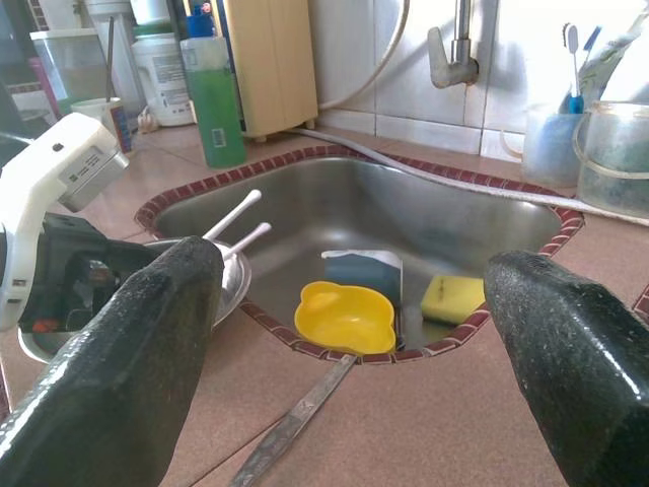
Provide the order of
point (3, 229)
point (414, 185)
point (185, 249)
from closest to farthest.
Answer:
point (185, 249) < point (3, 229) < point (414, 185)

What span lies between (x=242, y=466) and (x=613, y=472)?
16.7cm

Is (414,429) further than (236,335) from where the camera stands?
No

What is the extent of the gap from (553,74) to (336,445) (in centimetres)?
46.0

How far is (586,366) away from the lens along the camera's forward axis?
6.3 centimetres

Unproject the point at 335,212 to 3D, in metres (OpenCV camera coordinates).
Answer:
(0.018, -0.041, 0.651)

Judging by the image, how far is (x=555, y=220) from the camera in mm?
399

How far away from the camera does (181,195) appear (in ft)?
1.72

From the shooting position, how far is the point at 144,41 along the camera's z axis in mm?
781

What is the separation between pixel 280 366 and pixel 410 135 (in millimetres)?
479

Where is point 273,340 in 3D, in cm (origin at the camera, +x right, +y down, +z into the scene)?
(-3.3, 6.6, 26.2)

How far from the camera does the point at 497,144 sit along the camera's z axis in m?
0.53

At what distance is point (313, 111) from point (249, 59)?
0.509ft

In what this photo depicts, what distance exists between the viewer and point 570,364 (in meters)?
0.07

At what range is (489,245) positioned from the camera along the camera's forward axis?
487 mm

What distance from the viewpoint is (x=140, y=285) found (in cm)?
7.0

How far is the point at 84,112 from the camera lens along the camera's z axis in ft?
2.03

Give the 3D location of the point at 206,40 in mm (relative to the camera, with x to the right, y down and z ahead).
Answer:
(-151, -255, 521)

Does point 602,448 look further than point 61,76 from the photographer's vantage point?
No

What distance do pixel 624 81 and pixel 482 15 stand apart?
6.91 inches

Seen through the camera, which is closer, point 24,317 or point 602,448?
point 602,448

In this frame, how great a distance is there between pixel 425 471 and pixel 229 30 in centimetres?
58.8

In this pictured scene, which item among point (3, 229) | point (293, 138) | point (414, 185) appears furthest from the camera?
point (293, 138)
